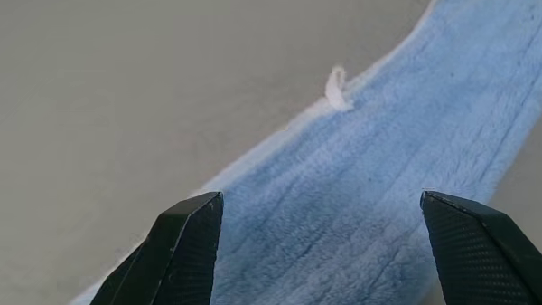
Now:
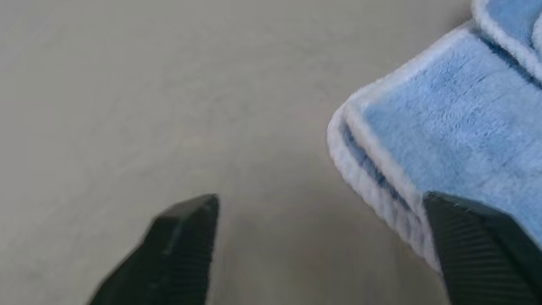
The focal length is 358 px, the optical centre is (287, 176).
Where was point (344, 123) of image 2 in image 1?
moved
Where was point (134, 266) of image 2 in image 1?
on the gripper
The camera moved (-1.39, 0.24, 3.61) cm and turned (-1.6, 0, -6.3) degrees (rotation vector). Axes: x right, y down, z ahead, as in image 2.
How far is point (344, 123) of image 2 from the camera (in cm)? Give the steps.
Match in image 1: it moved, so can't triangulate
Depth: about 14.2 cm
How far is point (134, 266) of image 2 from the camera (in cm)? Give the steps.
Match in image 1: it moves with the camera, so can't triangulate
Depth: about 6.6 cm
